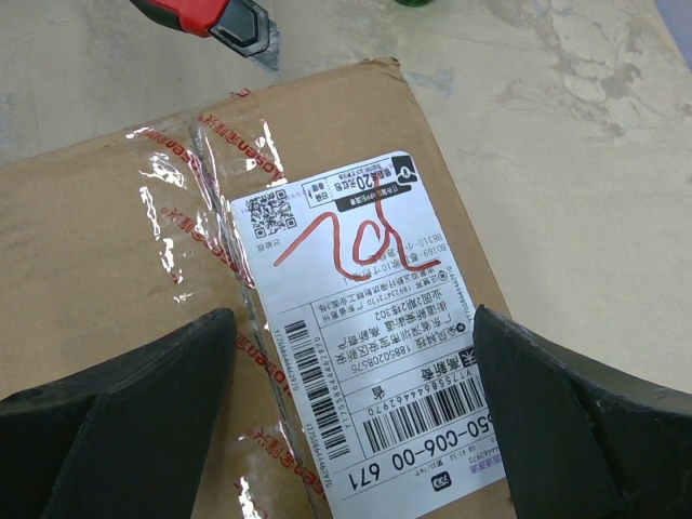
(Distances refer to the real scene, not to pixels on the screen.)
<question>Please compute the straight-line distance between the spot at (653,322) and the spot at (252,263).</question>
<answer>Roughly 35.9 cm in a straight line.</answer>
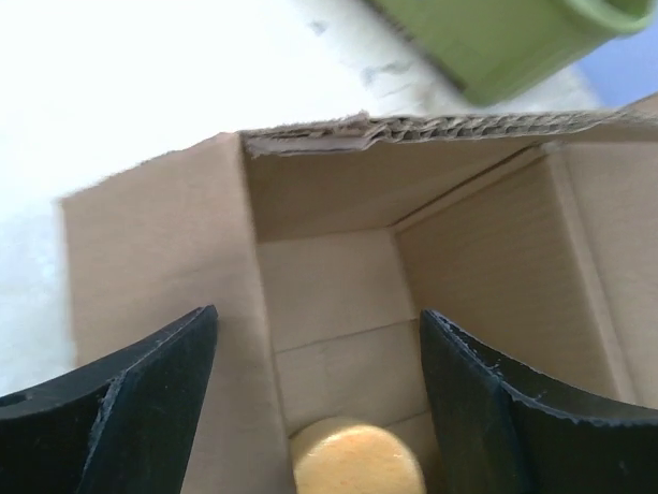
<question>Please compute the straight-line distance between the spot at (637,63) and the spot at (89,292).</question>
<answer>Roughly 73.8 cm in a straight line.</answer>
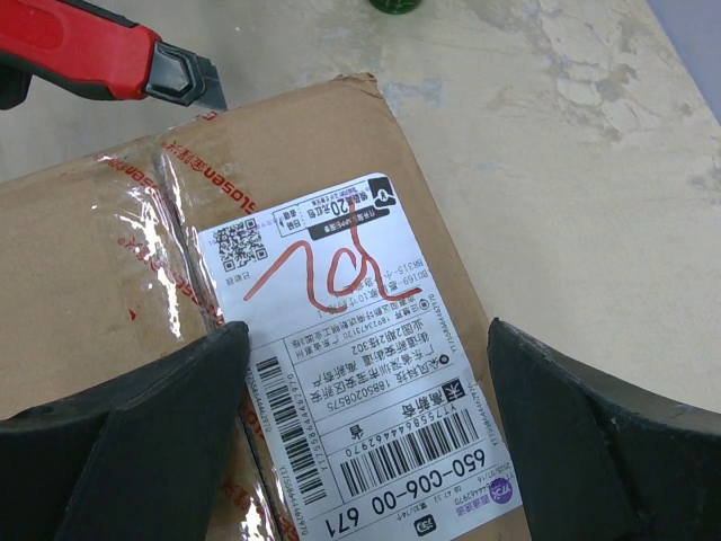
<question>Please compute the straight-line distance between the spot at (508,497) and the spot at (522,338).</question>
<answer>Roughly 6.4 cm in a straight line.</answer>
